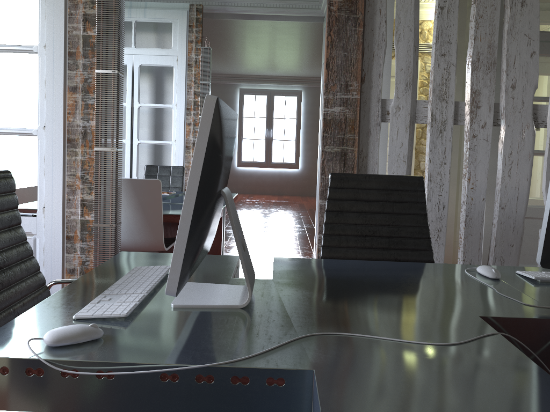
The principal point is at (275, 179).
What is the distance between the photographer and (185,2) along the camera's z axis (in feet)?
18.9

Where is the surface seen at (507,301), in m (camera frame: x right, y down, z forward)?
(0.62, 0.32, 1.26)

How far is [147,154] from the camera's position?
19.6 ft

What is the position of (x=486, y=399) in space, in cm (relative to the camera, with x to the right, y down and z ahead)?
(33, 34, 74)

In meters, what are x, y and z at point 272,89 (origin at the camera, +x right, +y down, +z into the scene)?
(-0.06, -2.25, 11.94)

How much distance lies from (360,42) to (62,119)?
158cm

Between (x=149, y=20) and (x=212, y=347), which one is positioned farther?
(x=149, y=20)

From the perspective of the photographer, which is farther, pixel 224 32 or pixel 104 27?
pixel 224 32

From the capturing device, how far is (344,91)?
92.7 inches

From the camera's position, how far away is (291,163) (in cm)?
1204

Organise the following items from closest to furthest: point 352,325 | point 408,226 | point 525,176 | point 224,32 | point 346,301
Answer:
point 352,325 → point 346,301 → point 408,226 → point 525,176 → point 224,32

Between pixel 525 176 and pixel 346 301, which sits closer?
pixel 346 301

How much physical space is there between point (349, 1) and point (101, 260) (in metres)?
1.82

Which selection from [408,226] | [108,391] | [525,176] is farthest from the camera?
[525,176]

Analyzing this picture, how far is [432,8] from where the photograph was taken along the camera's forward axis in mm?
5777

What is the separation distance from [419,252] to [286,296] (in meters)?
0.99

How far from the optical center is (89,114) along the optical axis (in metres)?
2.46

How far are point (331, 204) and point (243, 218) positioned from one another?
574 centimetres

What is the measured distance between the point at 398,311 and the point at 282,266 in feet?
1.60

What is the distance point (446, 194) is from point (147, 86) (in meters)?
4.45

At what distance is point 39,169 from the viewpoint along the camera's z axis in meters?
2.51

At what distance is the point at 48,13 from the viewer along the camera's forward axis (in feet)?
8.03

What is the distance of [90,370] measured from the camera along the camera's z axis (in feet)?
2.71
